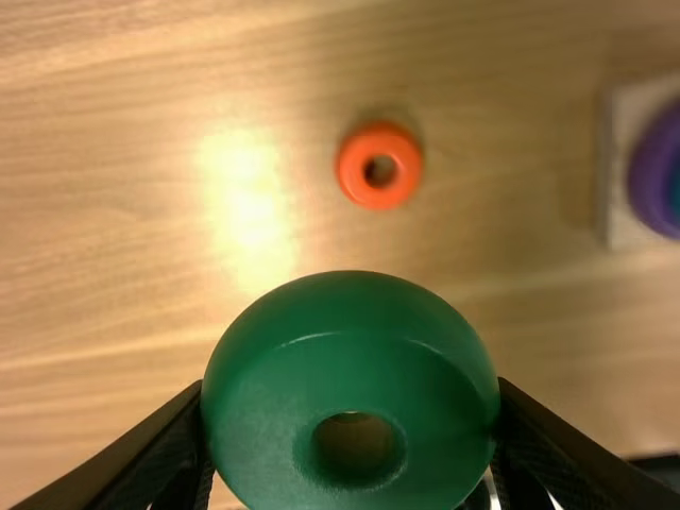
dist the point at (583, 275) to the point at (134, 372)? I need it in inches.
About 12 in.
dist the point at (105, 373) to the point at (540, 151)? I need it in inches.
About 12 in.
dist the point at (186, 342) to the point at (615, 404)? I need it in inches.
About 12 in.
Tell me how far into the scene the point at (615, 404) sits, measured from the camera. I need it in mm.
Close to 306 mm.
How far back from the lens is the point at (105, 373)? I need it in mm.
The camera is 274 mm from the point at (105, 373).
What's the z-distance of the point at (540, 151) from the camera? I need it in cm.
Close to 22 cm.
